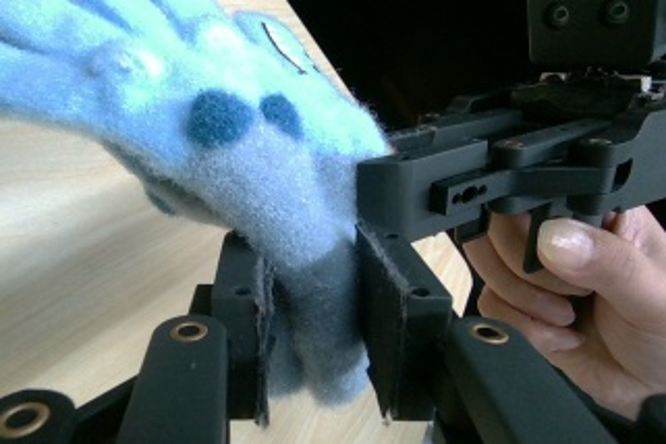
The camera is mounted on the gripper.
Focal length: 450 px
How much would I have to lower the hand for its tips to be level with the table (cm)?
11.9 cm
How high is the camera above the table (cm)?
18.3 cm
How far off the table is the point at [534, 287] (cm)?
13.0 cm
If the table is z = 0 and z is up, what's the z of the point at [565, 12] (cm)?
19.2 cm
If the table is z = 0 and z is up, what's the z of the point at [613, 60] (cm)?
19.5 cm
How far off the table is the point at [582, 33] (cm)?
19.2 cm
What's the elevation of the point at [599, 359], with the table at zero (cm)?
13.5 cm
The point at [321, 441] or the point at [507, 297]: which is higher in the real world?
The point at [507, 297]
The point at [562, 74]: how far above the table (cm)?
18.0 cm
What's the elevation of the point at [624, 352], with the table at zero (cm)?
14.6 cm
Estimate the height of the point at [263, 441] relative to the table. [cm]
0.0 cm
